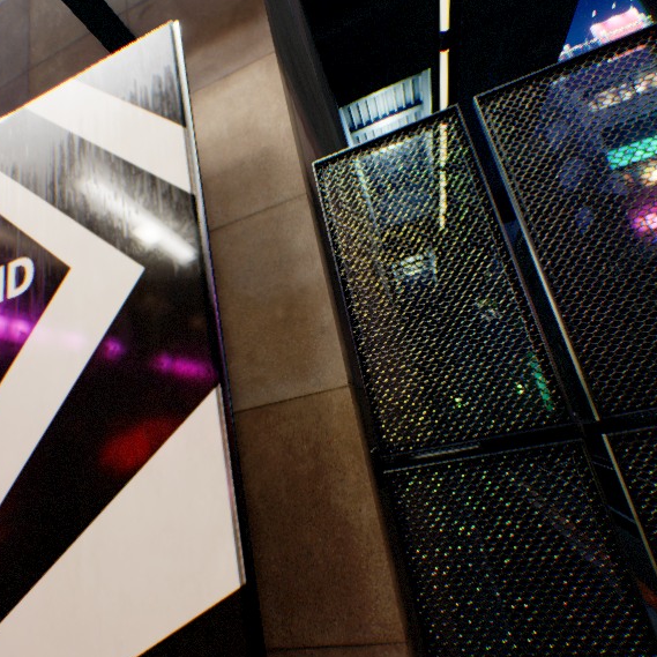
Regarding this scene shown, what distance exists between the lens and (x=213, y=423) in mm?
1770

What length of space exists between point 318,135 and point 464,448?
4.09m

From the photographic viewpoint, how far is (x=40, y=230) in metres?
2.41

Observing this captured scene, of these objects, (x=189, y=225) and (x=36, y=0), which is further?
(x=36, y=0)

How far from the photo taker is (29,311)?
7.51 feet

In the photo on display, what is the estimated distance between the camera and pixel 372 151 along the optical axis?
2.99m

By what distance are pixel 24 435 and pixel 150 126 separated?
6.65ft

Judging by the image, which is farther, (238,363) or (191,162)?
(238,363)

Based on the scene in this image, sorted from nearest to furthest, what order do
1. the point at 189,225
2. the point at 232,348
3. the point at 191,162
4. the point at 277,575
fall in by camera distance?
the point at 189,225, the point at 191,162, the point at 277,575, the point at 232,348

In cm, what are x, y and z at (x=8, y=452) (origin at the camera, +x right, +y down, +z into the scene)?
(-189, 73, 210)

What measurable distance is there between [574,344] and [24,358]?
339 cm

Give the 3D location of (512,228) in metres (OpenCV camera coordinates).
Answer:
(15.08, -8.28, 31.20)

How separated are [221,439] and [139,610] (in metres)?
0.87

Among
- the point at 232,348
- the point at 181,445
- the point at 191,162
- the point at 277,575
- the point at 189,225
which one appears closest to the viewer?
the point at 181,445

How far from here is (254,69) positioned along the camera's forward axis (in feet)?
10.9

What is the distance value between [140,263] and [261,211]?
46.5 inches

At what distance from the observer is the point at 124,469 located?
6.10ft

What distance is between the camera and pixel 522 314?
2.44 metres

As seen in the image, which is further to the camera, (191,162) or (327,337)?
(327,337)

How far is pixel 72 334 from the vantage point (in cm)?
215

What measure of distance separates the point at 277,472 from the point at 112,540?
1.02 metres

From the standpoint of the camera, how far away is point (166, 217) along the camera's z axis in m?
2.12

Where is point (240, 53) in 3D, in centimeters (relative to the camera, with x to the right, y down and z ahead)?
(-82, -253, 340)
